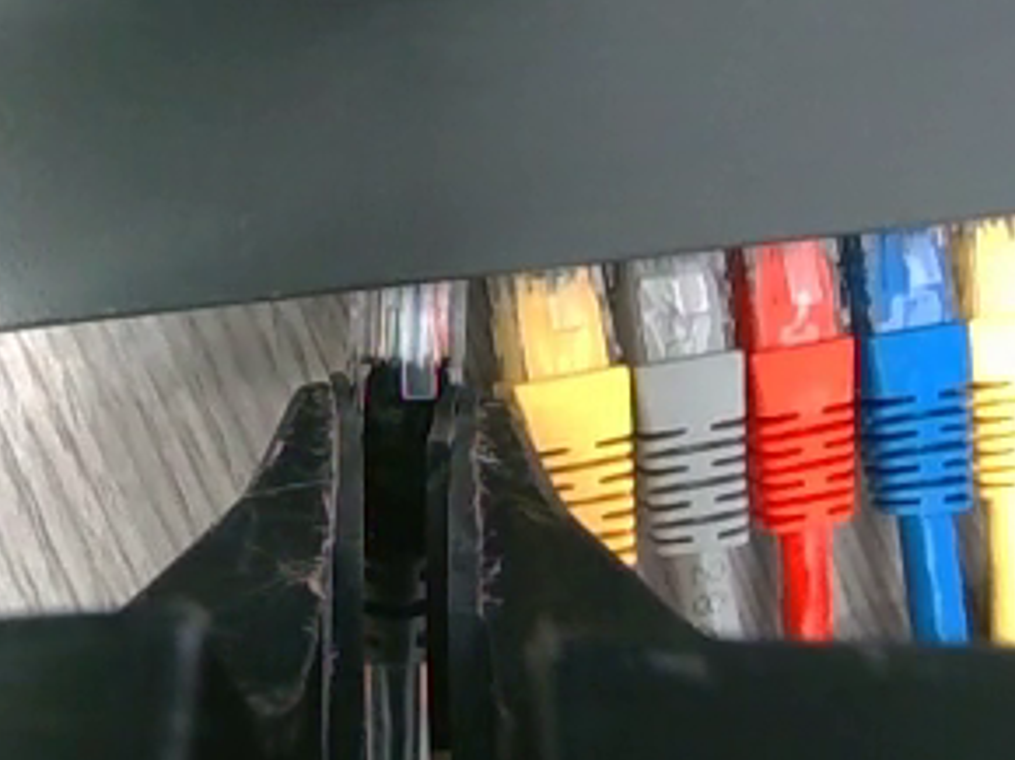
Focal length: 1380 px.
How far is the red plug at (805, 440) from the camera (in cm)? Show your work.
Actual size: about 1.3 cm
Edge pixels: (749, 445), (857, 437)
Size in pixels = sqrt((857 - 749)^2 + (445 - 437)^2) = 108 px
Depth = focal length * actual size / size in pixels = 1380 * 1.3 / 108 = 16.6 cm
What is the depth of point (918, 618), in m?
0.162
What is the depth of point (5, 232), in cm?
13.0
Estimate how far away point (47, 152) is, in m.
0.130
